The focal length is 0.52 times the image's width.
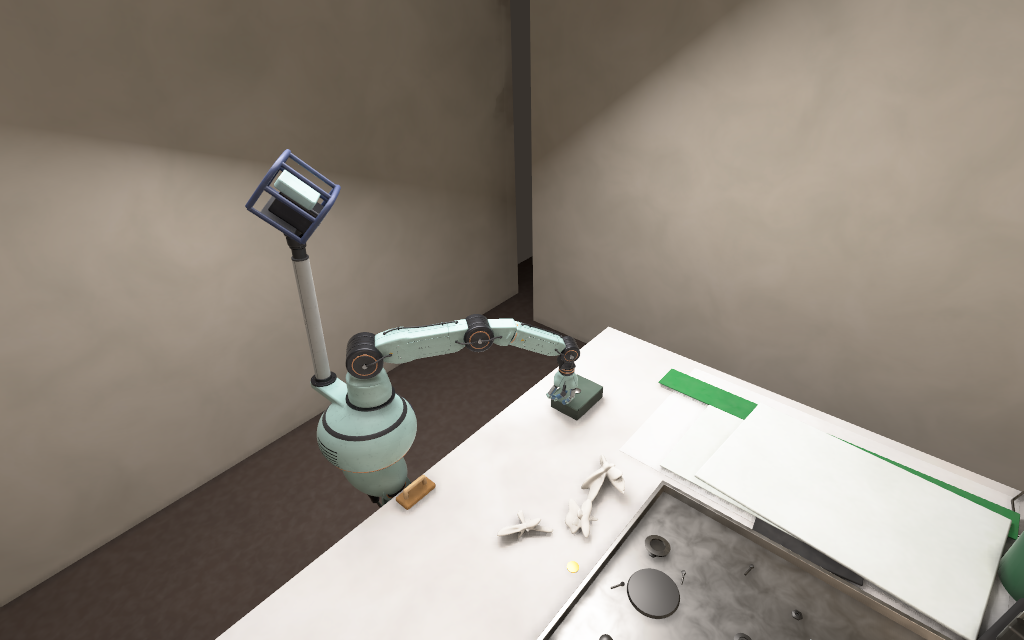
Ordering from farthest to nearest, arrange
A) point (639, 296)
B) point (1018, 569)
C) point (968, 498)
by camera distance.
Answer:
point (639, 296) → point (968, 498) → point (1018, 569)

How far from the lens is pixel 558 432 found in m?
2.054

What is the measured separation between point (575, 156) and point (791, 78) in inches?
47.63

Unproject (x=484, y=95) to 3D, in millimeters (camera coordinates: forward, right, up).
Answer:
(3427, -174, 1418)

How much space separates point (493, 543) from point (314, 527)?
4.364ft

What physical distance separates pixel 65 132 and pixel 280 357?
4.492 ft

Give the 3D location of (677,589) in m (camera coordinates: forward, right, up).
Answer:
(1.497, 0.457, -0.744)

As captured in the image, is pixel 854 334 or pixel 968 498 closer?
pixel 968 498

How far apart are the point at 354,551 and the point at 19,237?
1.663 meters

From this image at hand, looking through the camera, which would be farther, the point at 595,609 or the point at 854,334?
the point at 854,334

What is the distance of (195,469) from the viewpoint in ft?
9.133

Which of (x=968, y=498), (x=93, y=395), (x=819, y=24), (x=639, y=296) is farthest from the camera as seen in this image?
(x=639, y=296)

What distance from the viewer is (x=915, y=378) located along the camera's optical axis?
8.161 feet

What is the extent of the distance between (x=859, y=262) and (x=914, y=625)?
1568 mm

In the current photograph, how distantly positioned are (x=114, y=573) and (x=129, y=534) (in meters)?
0.208

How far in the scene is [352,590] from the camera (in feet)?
5.086

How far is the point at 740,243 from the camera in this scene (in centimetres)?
276.1

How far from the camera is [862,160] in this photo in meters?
2.261

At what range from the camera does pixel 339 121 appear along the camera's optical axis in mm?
2741

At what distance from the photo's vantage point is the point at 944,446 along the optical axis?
2531 mm

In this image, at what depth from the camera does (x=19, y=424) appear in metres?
2.143

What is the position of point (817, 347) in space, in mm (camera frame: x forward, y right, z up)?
(2728, 1536, -138)

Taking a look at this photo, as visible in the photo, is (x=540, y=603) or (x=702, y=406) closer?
(x=540, y=603)
